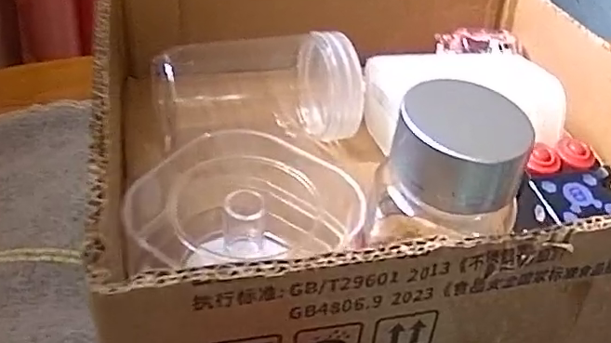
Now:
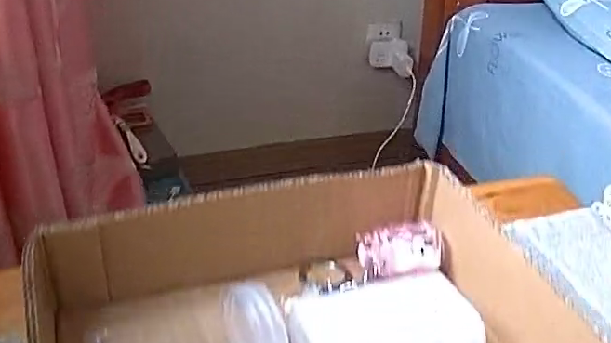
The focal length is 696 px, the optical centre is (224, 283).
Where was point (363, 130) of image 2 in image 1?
hidden
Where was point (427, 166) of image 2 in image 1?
out of view
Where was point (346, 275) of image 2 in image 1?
hidden
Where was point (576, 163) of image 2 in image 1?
out of view
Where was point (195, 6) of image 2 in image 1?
out of view
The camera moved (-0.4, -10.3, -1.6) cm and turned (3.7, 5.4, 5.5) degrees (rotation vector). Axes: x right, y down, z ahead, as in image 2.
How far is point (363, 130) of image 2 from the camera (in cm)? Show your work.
Match in image 1: hidden, so can't triangulate
Estimated depth ~ 157.2 cm
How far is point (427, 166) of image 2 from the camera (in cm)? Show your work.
Match in image 1: out of view, so can't triangulate
Estimated depth ~ 41.6 cm
